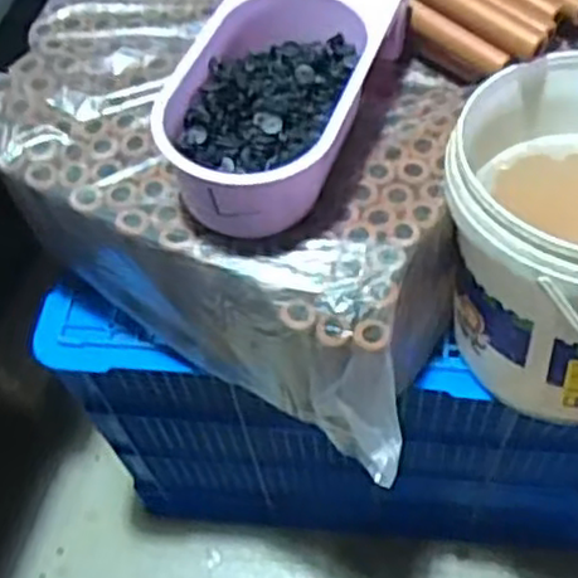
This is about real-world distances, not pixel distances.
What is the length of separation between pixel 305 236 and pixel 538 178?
261 millimetres

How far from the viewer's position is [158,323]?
83.7 cm

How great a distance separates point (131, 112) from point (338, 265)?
25.7 cm

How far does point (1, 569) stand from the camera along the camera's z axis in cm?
129.8

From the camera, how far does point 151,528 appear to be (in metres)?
1.335

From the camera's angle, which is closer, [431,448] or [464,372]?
[464,372]

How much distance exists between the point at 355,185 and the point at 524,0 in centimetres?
25.7

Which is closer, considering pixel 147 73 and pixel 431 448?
pixel 147 73

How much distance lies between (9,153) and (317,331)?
323 millimetres

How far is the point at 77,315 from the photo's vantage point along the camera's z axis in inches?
35.80

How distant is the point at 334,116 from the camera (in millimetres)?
658

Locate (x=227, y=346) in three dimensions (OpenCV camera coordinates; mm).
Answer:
(-56, 52, 783)

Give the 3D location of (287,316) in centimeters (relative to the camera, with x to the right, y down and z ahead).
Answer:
(0.0, 2.1, 66.2)

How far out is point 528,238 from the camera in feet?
2.006

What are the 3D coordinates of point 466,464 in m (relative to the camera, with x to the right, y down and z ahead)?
(0.221, 0.215, 1.034)

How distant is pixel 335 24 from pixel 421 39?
106 millimetres

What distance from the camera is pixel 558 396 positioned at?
75.0 centimetres

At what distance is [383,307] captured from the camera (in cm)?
65.8

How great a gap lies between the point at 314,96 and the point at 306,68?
0.114 feet

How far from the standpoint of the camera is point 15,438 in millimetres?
1356
